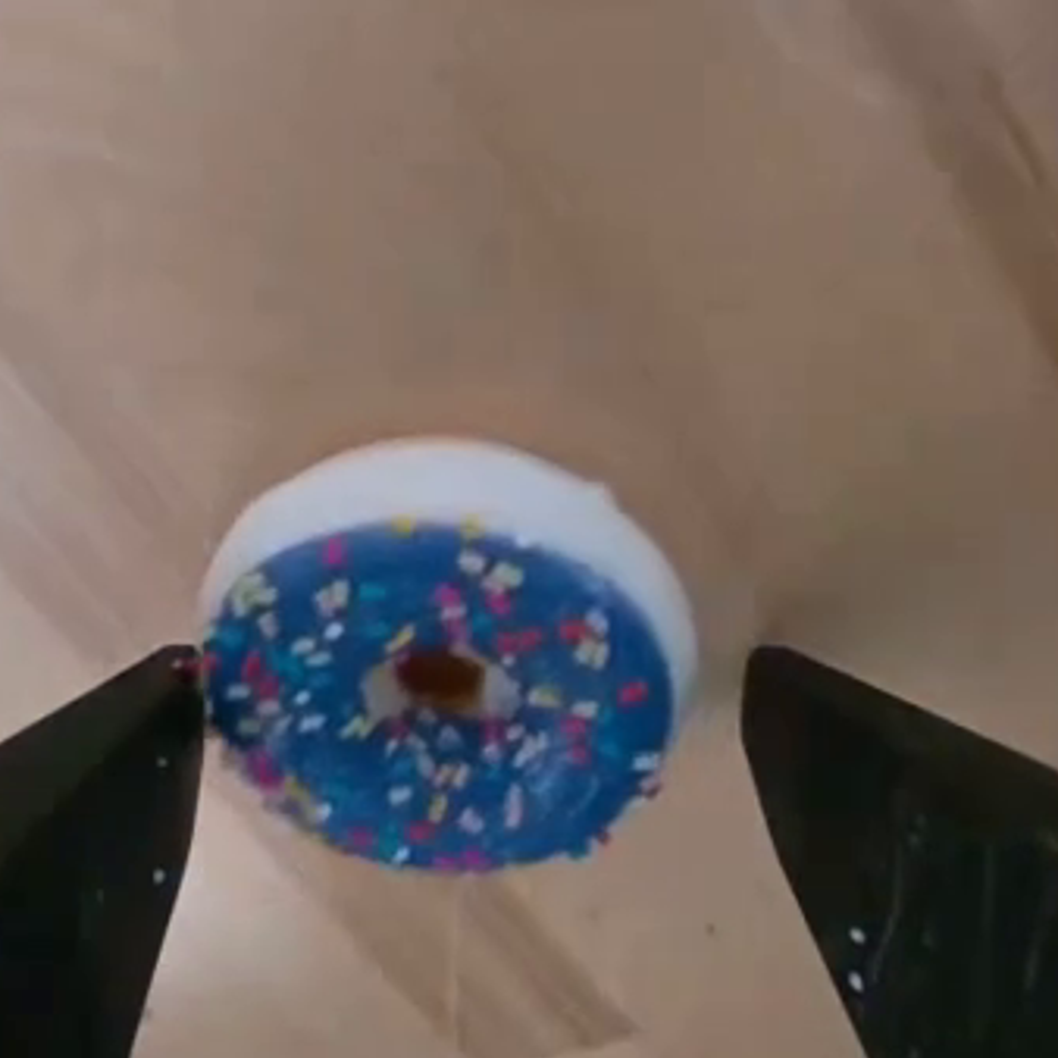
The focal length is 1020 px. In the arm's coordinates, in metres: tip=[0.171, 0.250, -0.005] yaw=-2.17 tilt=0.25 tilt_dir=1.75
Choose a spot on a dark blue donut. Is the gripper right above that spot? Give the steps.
Dark blue donut: at (436, 790)
Spot straight below the gripper: (501, 698)
Offset right in the picture ≈ -0.005 m
Offset up in the picture ≈ -0.006 m
Picture right, in the arm's axes = (cos(yaw), sin(yaw)) = (cos(-2.17), sin(-2.17)) = (-0.564, -0.826)
Picture up, in the arm's axes = (-sin(yaw), cos(yaw)) = (0.826, -0.564)
Move = offset right · picture right + offset up · picture up = -0.005 · (-0.564, -0.826) + (-0.006) · (0.826, -0.564) = (-0.002, 0.008) m
Goal = tip + move = (0.171, 0.250) + (-0.002, 0.008) = (0.169, 0.258) m
Distance to move = √((-0.002)² + 0.008²) = 0.008 m
Lined up (within 0.02 m)? 0.008 < 0.02, so yes
